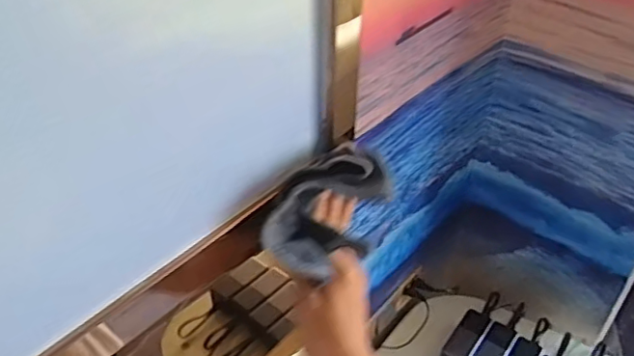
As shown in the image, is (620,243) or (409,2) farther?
(620,243)

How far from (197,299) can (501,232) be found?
65.3 centimetres

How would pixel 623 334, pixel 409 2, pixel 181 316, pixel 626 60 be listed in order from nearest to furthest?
pixel 409 2 → pixel 626 60 → pixel 181 316 → pixel 623 334

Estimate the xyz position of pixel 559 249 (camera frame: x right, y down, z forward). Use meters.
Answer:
(0.484, 0.143, 1.163)

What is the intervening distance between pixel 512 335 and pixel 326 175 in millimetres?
828

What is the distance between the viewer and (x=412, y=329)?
1165 mm

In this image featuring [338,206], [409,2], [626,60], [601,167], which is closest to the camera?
[338,206]

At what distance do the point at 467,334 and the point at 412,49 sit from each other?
22.53 inches

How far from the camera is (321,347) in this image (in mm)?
439

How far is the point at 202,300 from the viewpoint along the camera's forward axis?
3.995 feet

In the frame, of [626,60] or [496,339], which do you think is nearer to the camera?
[626,60]

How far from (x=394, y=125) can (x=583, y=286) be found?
1.944 feet

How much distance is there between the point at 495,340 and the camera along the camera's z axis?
1.096m

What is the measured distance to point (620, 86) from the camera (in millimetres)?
962

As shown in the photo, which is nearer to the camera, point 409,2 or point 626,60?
point 409,2

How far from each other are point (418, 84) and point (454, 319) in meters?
0.538

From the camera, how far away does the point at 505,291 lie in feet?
4.227

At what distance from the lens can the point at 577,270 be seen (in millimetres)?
1153

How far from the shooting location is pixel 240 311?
1180 millimetres

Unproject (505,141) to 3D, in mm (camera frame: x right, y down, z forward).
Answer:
(366, -70, 1145)

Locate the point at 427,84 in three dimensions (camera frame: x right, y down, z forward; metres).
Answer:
(0.166, -0.140, 0.895)

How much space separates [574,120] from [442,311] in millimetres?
445

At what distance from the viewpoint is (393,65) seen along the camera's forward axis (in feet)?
2.571
